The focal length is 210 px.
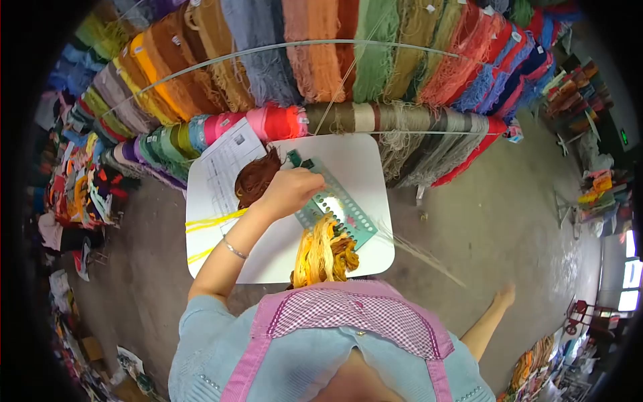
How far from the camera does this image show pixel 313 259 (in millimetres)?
457

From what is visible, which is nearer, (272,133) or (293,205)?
(293,205)

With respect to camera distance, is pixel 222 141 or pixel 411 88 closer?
pixel 411 88

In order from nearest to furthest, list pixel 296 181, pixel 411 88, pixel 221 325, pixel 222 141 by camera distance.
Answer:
pixel 221 325
pixel 296 181
pixel 411 88
pixel 222 141

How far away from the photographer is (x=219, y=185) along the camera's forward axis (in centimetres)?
52.4

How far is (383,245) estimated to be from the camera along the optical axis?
0.500 meters

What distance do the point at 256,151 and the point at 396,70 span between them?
1.372 feet

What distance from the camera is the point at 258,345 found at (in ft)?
0.589

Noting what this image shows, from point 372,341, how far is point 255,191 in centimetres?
43.3

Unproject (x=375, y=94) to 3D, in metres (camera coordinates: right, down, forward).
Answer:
(0.104, -0.304, 0.474)

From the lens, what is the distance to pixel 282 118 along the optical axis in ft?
1.623

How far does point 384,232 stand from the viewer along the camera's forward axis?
0.508m

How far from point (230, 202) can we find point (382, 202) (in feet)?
1.360

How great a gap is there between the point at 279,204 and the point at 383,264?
0.975 ft

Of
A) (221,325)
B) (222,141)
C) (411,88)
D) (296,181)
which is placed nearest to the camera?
(221,325)

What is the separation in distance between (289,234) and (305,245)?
1.90 inches

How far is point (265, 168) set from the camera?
0.494 meters

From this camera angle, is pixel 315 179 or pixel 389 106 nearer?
pixel 315 179

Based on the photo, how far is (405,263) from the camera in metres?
1.514

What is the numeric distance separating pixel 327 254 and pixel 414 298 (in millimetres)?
1152

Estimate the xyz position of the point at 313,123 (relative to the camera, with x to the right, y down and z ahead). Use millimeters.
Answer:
(-61, -229, 513)

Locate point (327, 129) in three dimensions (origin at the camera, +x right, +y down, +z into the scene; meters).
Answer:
(-0.024, -0.215, 0.521)

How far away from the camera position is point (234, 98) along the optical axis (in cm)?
44.2
